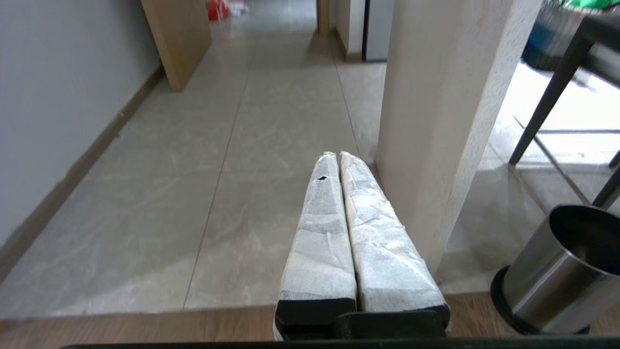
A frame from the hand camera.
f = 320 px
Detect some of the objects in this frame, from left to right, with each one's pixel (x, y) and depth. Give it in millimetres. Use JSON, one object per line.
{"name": "wooden door", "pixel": [180, 29], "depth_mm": 2004}
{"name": "stainless steel trash can", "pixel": [567, 275], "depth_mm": 661}
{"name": "dark metal stool", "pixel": [605, 30], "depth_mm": 877}

